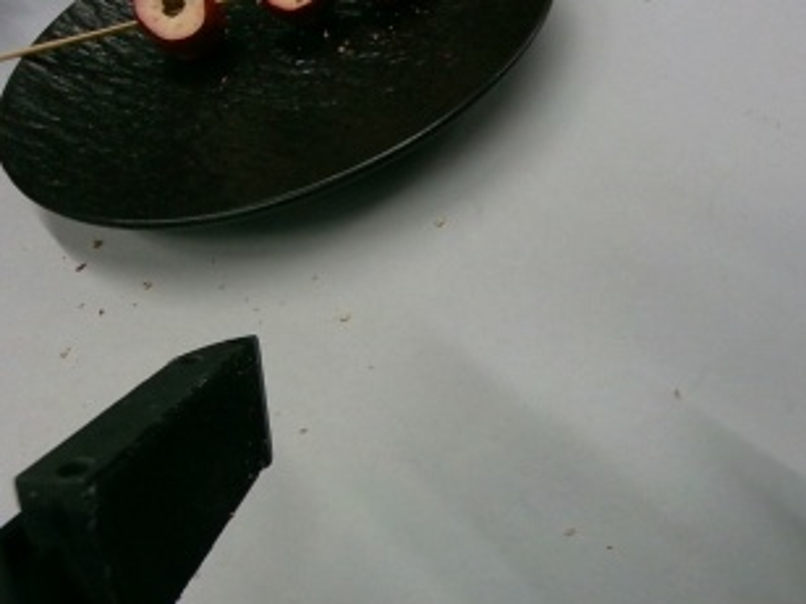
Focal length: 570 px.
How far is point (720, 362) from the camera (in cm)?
12.9
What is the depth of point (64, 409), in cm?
15.3
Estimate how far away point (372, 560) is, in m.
0.118
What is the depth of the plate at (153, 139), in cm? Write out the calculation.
Real size: about 17.4 cm
Edge pixels: (6, 171), (537, 28)
Size in pixels = sqrt((537 - 6)^2 + (171 - 28)^2) = 550 px
Distance from the camera = focal length * real size / size in pixels = 570 * 17.4 / 550 = 18.0 cm
